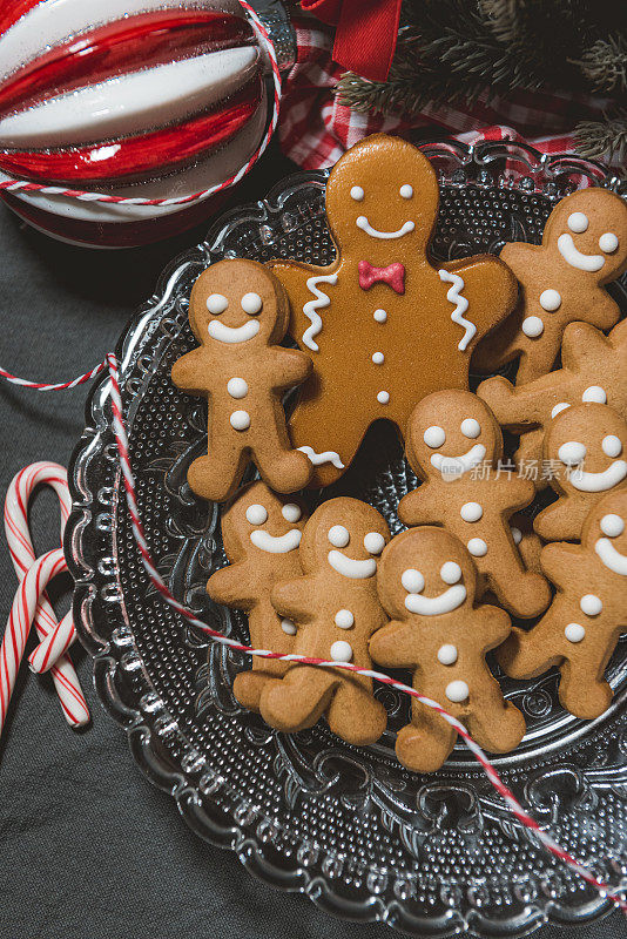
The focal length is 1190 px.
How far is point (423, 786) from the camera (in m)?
0.43
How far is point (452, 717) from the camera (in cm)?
38.9
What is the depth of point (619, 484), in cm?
40.3
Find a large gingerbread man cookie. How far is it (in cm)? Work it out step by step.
Location: (383, 303)
Edges: (334, 479), (415, 148)
Apparent span = sqrt((415 - 334)^2 + (479 - 148)^2) = 341 px
True span ≈ 12.0 cm
Depth = focal length * true span / apparent span = 1190 * 12.0 / 341 = 41.9 cm
